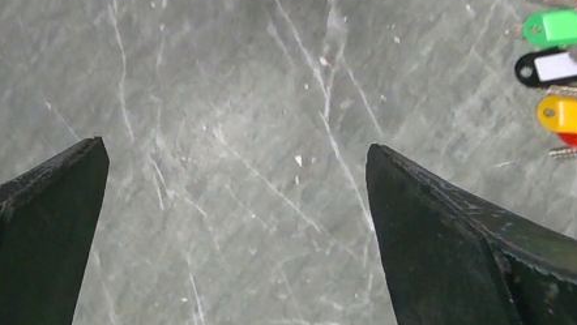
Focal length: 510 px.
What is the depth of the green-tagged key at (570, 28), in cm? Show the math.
Real span ~ 2.0 cm
Edges: (569, 10), (572, 44)
Apparent span = sqrt((572 - 569)**2 + (44 - 10)**2) = 34 px
Depth = focal length * real span / apparent span = 510 * 2.0 / 34 = 30.0 cm
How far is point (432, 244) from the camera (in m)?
0.10
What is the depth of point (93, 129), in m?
0.40
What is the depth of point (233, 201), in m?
0.35
